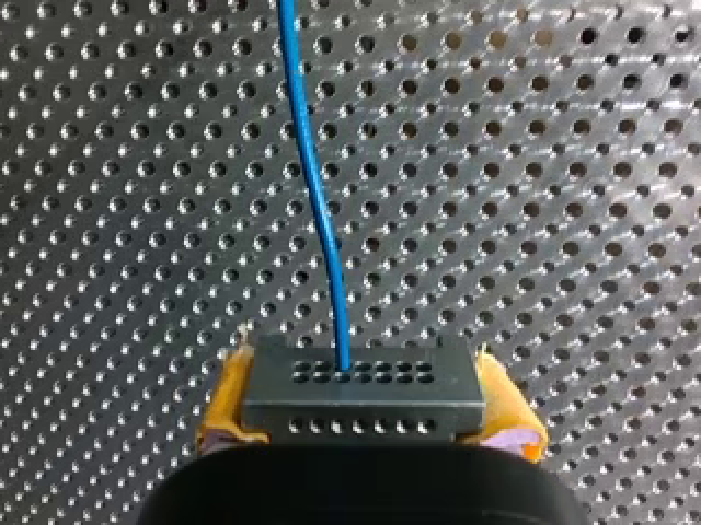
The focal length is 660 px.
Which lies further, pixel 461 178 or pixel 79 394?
pixel 79 394

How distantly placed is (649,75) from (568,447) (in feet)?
0.661

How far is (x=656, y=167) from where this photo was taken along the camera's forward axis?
310mm

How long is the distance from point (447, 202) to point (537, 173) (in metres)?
0.045

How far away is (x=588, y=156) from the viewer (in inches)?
12.37

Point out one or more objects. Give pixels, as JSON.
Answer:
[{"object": "connector", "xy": [364, 397]}, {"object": "blue cable", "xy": [316, 187]}]

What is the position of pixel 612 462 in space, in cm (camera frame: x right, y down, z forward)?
(14.7, 11.3, 36.8)

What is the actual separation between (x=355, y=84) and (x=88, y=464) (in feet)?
0.993

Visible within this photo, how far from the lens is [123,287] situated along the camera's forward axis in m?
0.382

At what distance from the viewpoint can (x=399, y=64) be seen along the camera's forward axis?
1.031ft

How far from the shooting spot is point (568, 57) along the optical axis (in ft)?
0.991

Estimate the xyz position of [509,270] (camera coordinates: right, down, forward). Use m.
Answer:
(0.082, 0.004, 0.340)

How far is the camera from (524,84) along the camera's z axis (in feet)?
1.010

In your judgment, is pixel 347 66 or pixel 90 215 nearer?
pixel 347 66

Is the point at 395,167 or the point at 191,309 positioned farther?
the point at 191,309

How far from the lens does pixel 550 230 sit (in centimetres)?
33.1

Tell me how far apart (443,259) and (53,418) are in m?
0.273

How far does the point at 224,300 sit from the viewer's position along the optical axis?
1.227 ft
